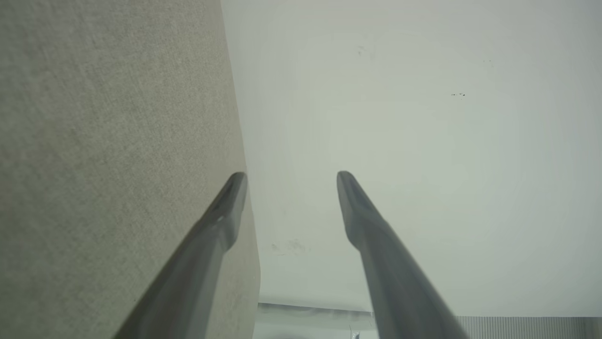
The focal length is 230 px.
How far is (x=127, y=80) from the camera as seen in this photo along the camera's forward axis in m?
0.150

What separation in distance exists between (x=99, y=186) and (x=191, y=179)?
0.101m

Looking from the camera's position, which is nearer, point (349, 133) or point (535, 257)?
point (349, 133)

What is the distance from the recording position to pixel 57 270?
0.373 ft

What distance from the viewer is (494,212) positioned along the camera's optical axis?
0.780 metres

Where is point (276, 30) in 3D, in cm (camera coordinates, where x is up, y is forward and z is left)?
(29.0, 50.6, 4.9)

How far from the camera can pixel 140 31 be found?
15.8cm

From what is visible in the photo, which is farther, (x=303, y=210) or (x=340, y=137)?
(x=303, y=210)

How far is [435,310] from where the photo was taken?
53 millimetres

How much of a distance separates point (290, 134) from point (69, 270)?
0.556 metres

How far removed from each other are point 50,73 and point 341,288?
122.7cm

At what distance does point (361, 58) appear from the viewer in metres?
0.531

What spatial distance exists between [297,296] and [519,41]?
4.169 feet

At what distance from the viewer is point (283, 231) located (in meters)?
0.881

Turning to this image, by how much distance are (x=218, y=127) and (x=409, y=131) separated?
52.5cm

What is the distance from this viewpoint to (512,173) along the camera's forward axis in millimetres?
687

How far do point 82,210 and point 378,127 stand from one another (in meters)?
0.617

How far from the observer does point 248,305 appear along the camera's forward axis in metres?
0.473

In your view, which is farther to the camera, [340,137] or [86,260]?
[340,137]

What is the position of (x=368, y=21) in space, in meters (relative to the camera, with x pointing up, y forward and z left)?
(0.303, 0.489, -0.151)

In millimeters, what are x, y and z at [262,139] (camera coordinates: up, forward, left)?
(64, 661, 104)

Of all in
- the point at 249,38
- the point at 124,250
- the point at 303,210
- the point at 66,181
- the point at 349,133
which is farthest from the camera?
the point at 303,210

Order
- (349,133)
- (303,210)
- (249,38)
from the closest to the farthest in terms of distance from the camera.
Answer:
(249,38) → (349,133) → (303,210)
